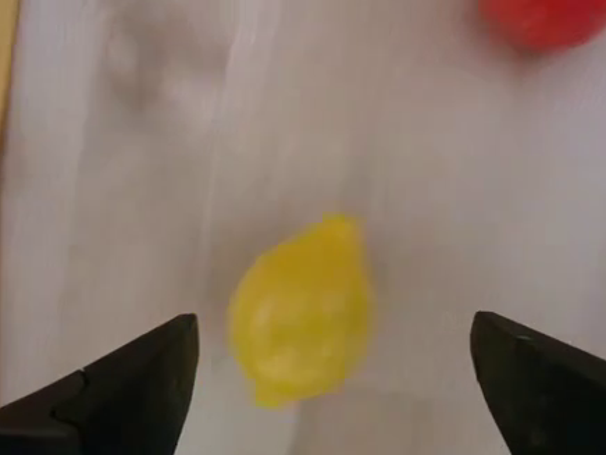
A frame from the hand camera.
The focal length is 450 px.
the yellow lemon located at [300, 309] fingertip range:
22 mm
